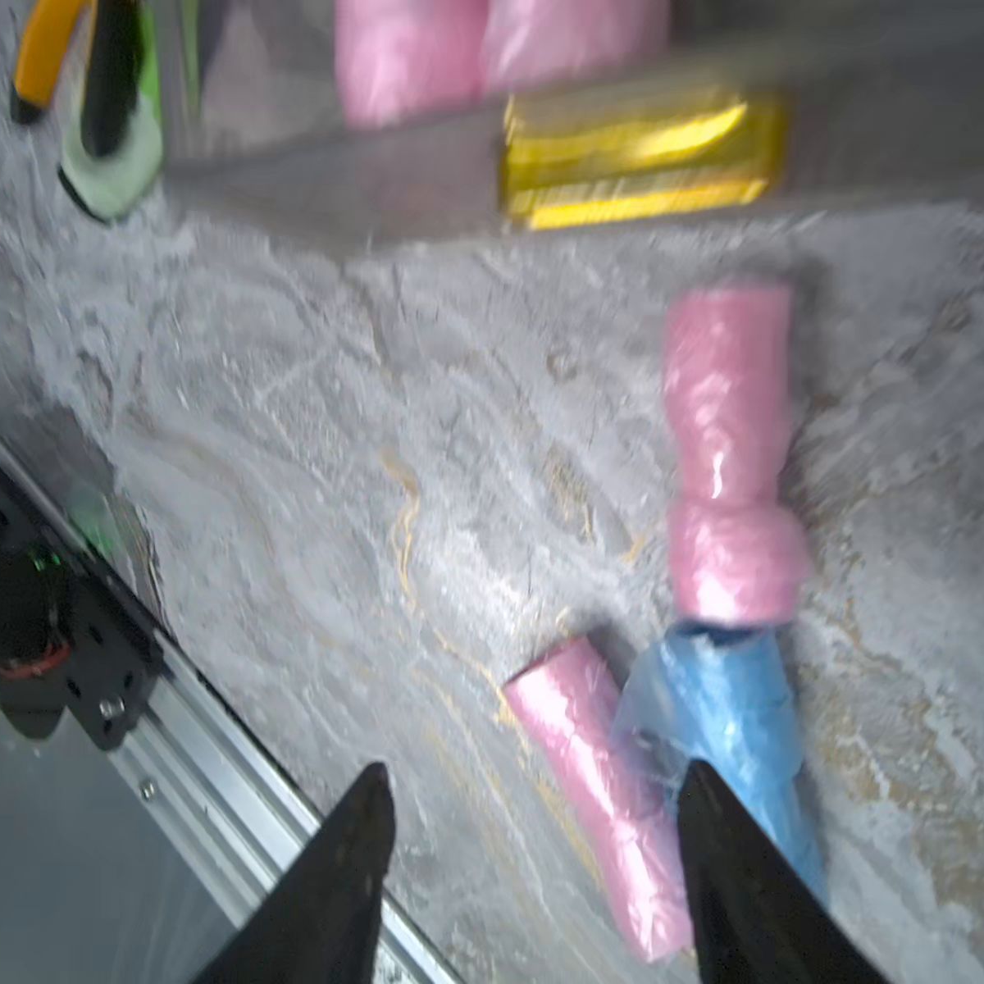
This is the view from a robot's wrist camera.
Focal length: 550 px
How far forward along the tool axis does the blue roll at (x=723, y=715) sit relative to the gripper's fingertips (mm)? 66 mm ahead.
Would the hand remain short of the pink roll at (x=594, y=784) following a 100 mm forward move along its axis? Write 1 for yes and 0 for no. 0
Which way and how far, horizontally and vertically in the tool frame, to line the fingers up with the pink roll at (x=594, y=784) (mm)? To line the gripper up with the pink roll at (x=594, y=784) in its own frame, it should move 19 mm to the right and 95 mm down.
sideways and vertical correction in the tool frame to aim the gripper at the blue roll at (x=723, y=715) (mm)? You'd move 58 mm to the right and 55 mm down.
